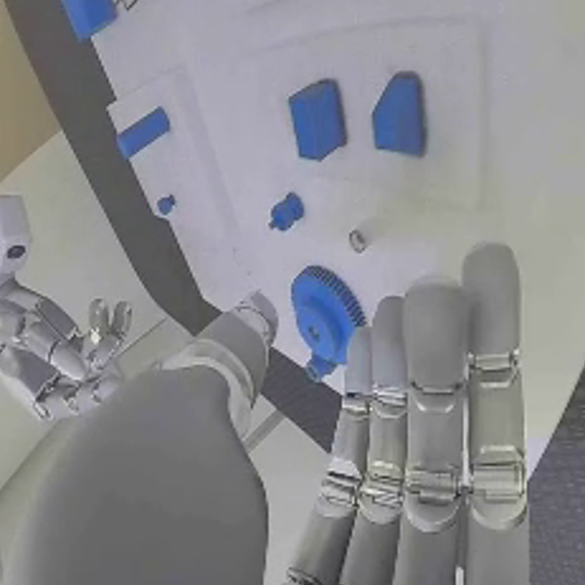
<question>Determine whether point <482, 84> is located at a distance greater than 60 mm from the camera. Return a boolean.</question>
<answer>True</answer>
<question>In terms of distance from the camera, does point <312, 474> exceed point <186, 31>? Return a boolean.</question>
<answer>True</answer>
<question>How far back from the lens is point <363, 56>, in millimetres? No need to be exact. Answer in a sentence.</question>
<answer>It's about 122 mm away.</answer>
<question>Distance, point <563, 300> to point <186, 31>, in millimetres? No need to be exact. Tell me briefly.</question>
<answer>roughly 221 mm</answer>
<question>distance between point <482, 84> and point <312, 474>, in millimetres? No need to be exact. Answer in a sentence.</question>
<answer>That's roughly 1094 mm.</answer>
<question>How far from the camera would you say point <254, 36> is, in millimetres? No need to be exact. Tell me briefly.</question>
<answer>157 mm or so.</answer>
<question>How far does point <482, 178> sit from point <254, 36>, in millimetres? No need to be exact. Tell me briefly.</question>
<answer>approx 115 mm</answer>
